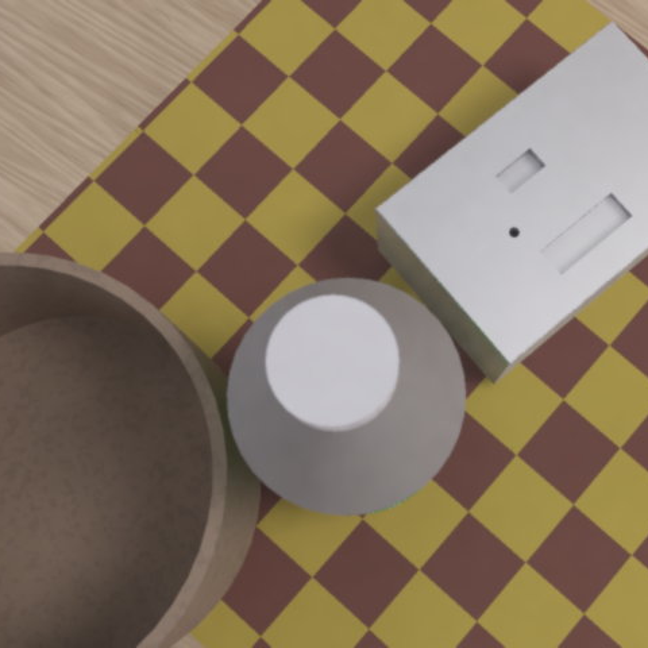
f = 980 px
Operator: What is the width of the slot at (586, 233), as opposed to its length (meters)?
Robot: 0.013 m.
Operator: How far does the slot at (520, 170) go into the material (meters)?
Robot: 0.005 m.
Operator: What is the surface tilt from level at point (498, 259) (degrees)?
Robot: 0°.
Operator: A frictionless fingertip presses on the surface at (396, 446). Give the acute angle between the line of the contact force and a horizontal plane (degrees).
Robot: 27°.
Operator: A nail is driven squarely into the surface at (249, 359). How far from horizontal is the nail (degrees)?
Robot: 27°.
